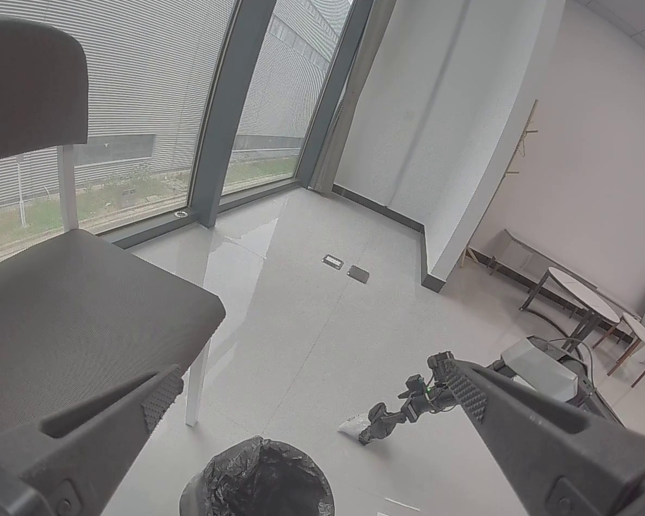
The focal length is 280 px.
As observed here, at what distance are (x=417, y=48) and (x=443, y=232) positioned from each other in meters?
1.84

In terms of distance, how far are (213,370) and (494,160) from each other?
1723mm

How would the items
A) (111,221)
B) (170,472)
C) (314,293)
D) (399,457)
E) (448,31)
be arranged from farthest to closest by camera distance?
1. (448,31)
2. (314,293)
3. (111,221)
4. (399,457)
5. (170,472)

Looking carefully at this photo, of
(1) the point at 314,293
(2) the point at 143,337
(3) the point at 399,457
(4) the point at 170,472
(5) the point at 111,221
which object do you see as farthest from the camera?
(1) the point at 314,293

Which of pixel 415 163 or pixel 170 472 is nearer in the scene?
pixel 170 472

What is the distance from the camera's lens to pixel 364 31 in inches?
79.74

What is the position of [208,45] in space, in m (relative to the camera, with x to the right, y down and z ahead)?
(-0.503, -0.943, 0.982)

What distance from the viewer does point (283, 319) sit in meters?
1.12

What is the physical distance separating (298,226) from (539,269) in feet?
7.83

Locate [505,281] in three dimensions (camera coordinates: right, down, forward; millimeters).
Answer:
(1834, 267, 2572)

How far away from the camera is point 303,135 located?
2470 millimetres

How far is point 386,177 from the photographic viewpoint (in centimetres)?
281.6

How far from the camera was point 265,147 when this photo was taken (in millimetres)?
1934

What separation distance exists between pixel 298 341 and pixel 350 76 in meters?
2.32

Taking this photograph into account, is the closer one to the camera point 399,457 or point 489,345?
point 399,457

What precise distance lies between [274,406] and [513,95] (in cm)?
194.0

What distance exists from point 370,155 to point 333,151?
42.2 cm

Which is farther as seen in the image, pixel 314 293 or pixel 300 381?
pixel 314 293

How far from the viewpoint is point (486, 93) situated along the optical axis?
6.945 feet

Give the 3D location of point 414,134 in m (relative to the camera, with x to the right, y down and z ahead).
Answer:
(0.929, -1.203, 2.559)

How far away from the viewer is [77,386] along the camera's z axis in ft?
0.77

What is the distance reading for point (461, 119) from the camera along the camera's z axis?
2360 millimetres

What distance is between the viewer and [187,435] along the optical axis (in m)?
0.61
